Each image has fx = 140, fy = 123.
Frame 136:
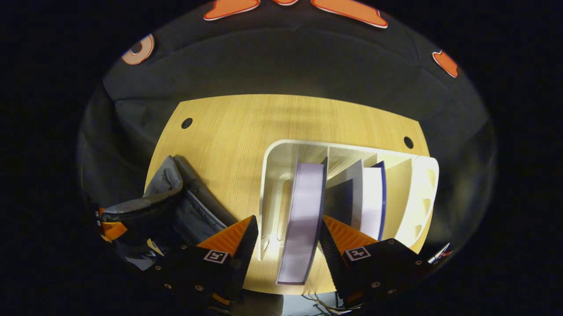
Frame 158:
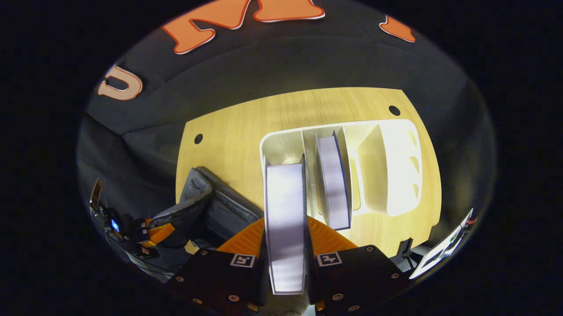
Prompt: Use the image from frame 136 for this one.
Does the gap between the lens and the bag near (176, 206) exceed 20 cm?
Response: yes

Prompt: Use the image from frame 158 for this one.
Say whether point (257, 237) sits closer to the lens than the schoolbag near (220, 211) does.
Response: yes

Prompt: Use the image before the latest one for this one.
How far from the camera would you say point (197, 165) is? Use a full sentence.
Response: The distance between the camera and point (197, 165) comes out to 37.5 cm.

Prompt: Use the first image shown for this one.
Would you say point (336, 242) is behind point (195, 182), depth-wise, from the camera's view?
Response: no

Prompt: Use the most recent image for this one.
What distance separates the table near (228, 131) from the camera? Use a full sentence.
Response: Relative to the camera, the table near (228, 131) sits at a depth of 53.4 cm.

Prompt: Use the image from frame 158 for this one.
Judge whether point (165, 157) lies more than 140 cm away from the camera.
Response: no

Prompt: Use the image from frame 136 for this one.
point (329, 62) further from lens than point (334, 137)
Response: no

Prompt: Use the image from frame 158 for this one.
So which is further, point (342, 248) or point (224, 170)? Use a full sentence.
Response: Of point (342, 248) and point (224, 170), the one farther from the camera is point (224, 170).

